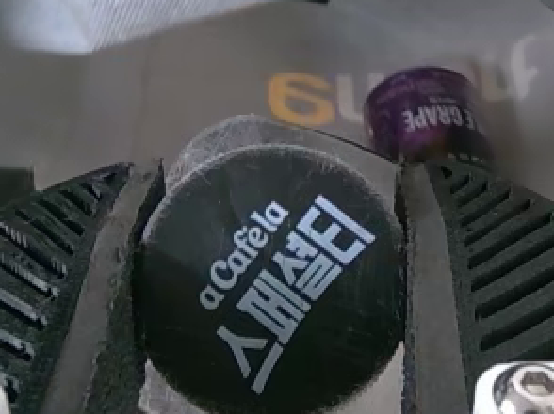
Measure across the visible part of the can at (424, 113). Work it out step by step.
True span ≈ 5.0 cm
Opposite edges: (364, 115), (473, 112)
Apparent span = √((473 − 364)² + (115 − 112)²) = 109 px
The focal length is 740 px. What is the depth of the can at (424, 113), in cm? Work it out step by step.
Distance = focal length × true span / apparent span = 740 × 5.0 / 109 = 33.9 cm
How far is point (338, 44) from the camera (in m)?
0.428
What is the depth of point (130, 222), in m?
0.100
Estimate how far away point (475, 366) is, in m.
0.074
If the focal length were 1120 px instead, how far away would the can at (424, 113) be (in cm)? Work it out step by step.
Distance = focal length × true span / apparent span = 1120 × 5.0 / 109 = 51.4 cm
